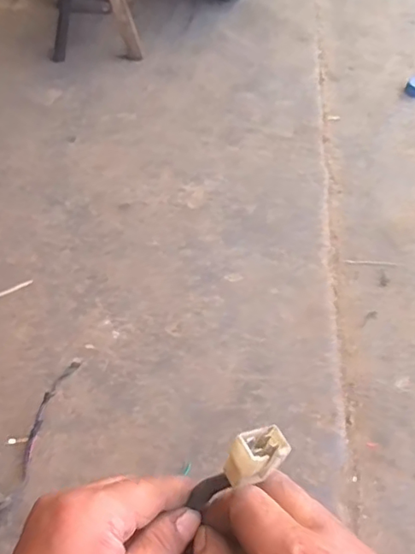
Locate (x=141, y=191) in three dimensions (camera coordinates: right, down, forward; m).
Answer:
(-0.152, -0.190, 1.226)

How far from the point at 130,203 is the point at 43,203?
191 mm

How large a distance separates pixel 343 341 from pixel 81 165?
72.1 cm

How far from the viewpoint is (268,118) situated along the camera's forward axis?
1455 millimetres

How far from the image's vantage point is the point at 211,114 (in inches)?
56.21

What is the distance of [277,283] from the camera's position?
1.083 meters

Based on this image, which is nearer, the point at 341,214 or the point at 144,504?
the point at 144,504

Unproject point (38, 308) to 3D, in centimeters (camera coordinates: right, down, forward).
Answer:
(-31.9, 5.9, 98.3)

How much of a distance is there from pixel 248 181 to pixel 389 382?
1.832ft

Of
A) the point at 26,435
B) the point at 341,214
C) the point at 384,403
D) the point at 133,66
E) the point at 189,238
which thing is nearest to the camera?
the point at 26,435

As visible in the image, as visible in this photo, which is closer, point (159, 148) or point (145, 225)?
point (145, 225)

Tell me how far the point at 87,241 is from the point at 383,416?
0.663 m

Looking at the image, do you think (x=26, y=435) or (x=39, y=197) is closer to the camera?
(x=26, y=435)

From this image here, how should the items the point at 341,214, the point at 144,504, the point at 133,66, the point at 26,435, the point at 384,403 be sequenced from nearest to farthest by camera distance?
1. the point at 144,504
2. the point at 26,435
3. the point at 384,403
4. the point at 341,214
5. the point at 133,66

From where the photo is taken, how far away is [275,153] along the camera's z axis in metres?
1.335

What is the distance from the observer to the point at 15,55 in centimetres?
157.5

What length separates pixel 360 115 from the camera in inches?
59.11

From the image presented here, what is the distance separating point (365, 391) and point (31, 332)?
2.002 feet

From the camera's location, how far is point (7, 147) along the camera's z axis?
130.8cm

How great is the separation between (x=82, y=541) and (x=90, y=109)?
4.401 feet

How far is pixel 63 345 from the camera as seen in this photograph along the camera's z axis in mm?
933

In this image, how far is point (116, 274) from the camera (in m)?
1.057

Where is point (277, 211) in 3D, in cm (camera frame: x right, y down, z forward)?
(15.4, -14.2, 122.6)
